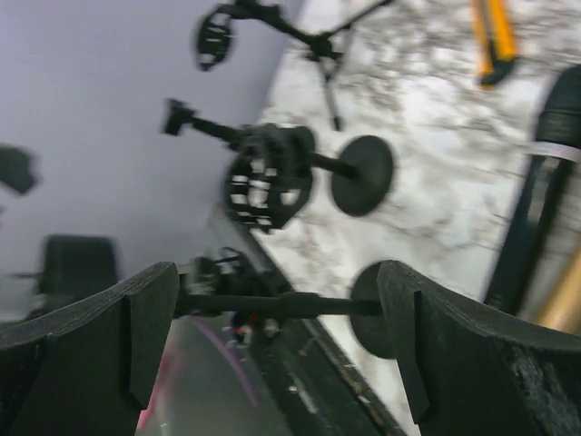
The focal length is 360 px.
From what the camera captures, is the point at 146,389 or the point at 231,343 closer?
the point at 146,389

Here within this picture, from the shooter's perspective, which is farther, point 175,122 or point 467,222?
point 175,122

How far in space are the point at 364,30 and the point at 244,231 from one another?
41.4cm

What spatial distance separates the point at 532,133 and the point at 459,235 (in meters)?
0.113

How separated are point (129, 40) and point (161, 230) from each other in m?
0.394

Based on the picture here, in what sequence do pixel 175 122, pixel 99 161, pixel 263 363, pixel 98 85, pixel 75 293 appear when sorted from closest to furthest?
1. pixel 75 293
2. pixel 175 122
3. pixel 263 363
4. pixel 98 85
5. pixel 99 161

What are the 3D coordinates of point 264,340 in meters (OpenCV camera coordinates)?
(-0.047, 0.200, 0.593)

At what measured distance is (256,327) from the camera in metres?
0.615

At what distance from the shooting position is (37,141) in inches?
24.88

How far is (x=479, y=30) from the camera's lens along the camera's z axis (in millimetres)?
364

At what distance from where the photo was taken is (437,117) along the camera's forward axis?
1.323 feet

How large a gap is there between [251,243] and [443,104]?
16.61 inches

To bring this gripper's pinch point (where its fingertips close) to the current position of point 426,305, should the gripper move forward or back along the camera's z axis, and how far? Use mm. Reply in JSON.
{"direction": "back", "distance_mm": 52}

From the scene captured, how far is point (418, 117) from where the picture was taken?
0.425 m

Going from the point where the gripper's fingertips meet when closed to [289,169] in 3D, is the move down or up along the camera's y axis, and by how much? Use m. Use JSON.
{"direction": "up", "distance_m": 0.062}

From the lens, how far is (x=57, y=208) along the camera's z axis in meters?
0.699

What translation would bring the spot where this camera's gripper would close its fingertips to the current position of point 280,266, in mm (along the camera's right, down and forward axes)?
(-14, 58, 449)

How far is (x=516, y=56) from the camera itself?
33.4 centimetres

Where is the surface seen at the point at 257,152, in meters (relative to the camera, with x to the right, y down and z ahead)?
(-0.033, -0.063, 0.333)

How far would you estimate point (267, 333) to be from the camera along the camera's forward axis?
1.928ft

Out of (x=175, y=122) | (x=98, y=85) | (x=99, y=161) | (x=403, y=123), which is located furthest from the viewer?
(x=99, y=161)

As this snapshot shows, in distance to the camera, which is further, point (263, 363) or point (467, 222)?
point (263, 363)

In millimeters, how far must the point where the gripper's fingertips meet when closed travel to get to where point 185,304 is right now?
144

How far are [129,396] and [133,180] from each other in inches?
28.12

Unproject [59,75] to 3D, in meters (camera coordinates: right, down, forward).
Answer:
(-0.401, -0.247, 0.605)

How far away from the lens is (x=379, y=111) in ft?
1.567

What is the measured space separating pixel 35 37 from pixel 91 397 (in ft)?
2.283
